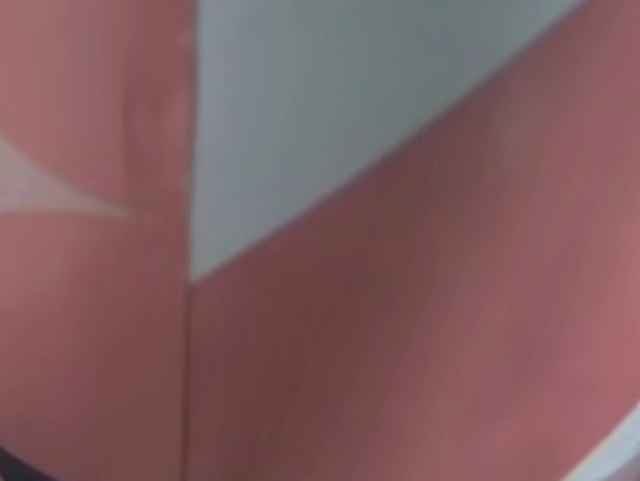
What's the depth to the surface at (329,127)? Use mm.
Answer:
From the viewpoint of this photo, the surface at (329,127) is 51 mm away.
Find the distance between the surface at (203,160) and the surface at (588,8). Use mm.
Answer:
Taking depth into account, the surface at (203,160) and the surface at (588,8) are 21 mm apart.
Say the depth of the surface at (272,75). Use mm.
Answer:
In this image, the depth of the surface at (272,75) is roughly 49 mm.
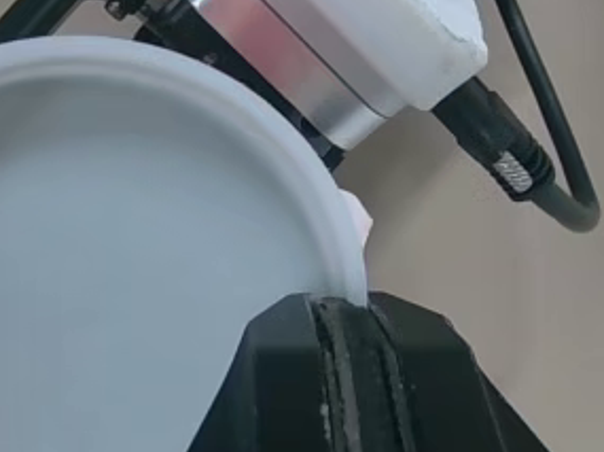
What's the depth to the surface at (126,49)? Use mm.
Answer:
From the viewpoint of this photo, the surface at (126,49) is 95 mm away.
Find the distance between the surface at (285,13) and the surface at (244,24). Use mm.
Answer:
Taking depth into account, the surface at (285,13) and the surface at (244,24) are 7 mm apart.
Say the depth of the surface at (166,56). Use mm.
Answer:
In this image, the depth of the surface at (166,56) is roughly 96 mm.
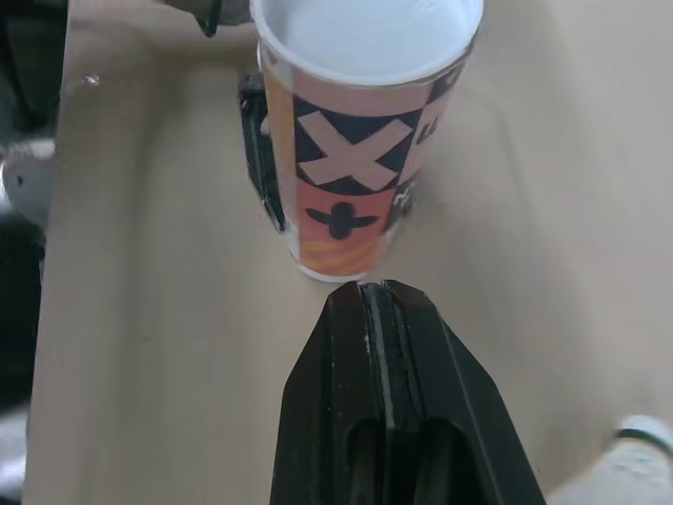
What's the depth to the surface at (469,406)? Use mm.
Answer:
From the viewpoint of this photo, the surface at (469,406) is 60 mm away.
Find the distance between the surface at (441,66) and the surface at (288,113). Use mm.
Answer:
Taking depth into account, the surface at (441,66) and the surface at (288,113) are 46 mm apart.
Say the depth of the surface at (441,66). Use mm.
Answer:
In this image, the depth of the surface at (441,66) is roughly 112 mm.
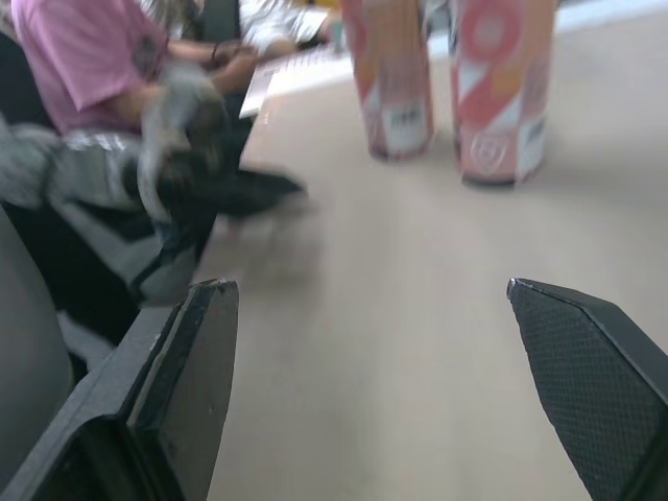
What's the depth to the surface at (590,470)? Use mm.
Answer:
From the viewpoint of this photo, the surface at (590,470) is 71 mm away.
Find the distance between the surface at (531,85) and the surface at (340,264). Use mm.
Answer:
Taking depth into account, the surface at (531,85) and the surface at (340,264) are 171 mm apart.
Say the depth of the surface at (416,425). Use mm.
Answer:
In this image, the depth of the surface at (416,425) is roughly 187 mm.
